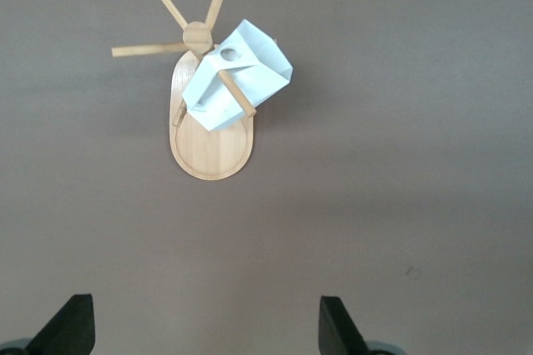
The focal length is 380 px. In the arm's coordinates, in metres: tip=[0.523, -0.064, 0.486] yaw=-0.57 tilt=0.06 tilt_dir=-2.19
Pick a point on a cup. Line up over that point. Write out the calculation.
Cup: at (242, 81)
Where the gripper would land: (225, 170)
Error right in the image: about 0.024 m
Error up in the image: about 0.122 m
Image right, in the arm's axes = (cos(yaw), sin(yaw)) = (cos(-0.57), sin(-0.57)) = (0.842, -0.540)
Image up, in the arm's axes = (-sin(yaw), cos(yaw)) = (0.540, 0.842)
Move = error right * image right + error up * image up = 0.024 * (0.842, -0.540) + 0.122 * (0.540, 0.842) = (0.086, 0.090) m
Target = tip + move = (0.523, -0.064) + (0.086, 0.090) = (0.609, 0.026) m
Length of the move = sqrt(0.086^2 + 0.090^2) = 0.124 m
Lined up before the move (within 0.02 m)? 0.124 >= 0.02, so no
